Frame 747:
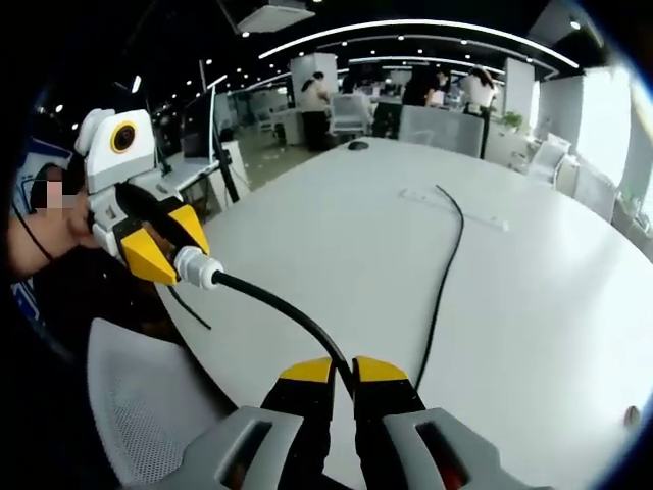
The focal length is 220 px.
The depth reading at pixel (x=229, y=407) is 22.2 cm.
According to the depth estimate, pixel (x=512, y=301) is 27.8 cm from the camera.
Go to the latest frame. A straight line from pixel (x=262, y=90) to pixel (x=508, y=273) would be 608.2 cm long.
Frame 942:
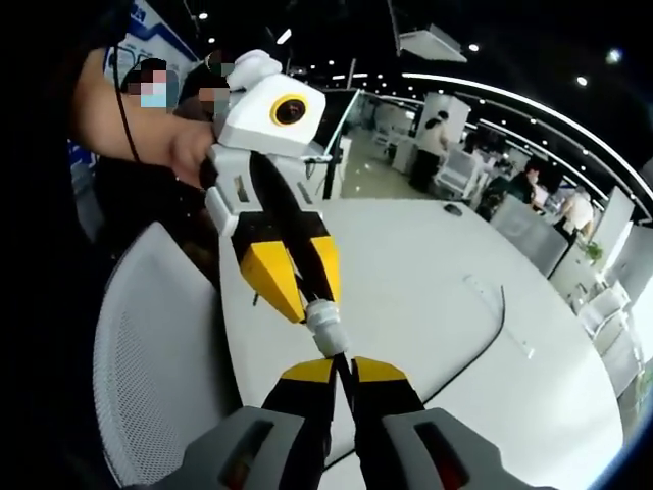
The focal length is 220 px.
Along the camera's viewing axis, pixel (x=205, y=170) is 12.6 cm out.
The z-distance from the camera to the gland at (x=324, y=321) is 11.5 cm.
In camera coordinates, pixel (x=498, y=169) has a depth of 289.5 cm.
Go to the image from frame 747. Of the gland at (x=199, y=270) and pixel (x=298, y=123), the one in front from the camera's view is the gland at (x=199, y=270).
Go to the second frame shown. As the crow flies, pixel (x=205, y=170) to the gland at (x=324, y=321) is 13.1 cm.
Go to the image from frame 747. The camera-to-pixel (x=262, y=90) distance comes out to 411.3 cm.
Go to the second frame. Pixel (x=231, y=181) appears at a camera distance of 12.3 cm.
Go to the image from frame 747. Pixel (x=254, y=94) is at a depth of 406.6 cm.
